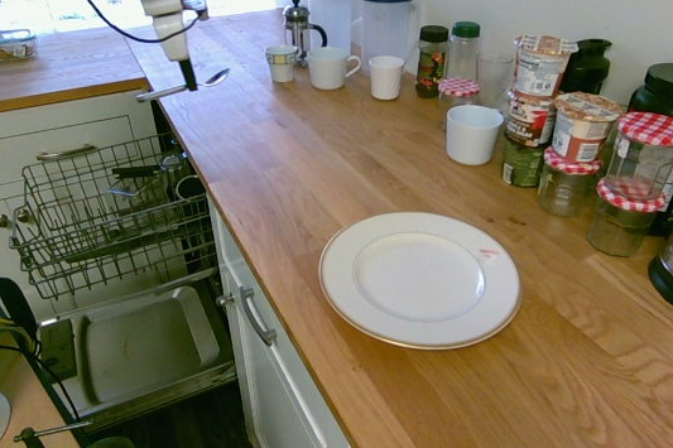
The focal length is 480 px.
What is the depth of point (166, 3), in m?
0.816
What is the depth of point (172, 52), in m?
0.851
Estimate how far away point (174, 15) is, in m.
0.831
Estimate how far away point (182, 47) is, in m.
0.851
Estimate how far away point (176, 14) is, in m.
0.832
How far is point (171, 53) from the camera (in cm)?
85.2
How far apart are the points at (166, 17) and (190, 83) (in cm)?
17.7
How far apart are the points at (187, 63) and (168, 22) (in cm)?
13.0
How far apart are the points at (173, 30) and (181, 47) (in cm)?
3.0
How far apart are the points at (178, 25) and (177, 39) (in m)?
0.024
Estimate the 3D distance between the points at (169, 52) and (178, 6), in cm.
7.8
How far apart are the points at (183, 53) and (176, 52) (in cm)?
1.3
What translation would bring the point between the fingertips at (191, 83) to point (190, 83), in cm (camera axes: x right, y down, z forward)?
0.1, 0.2, -1.1
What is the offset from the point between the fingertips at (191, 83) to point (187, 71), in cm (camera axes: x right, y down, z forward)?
0.3, -1.8, -3.3
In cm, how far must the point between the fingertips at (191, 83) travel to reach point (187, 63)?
5.5
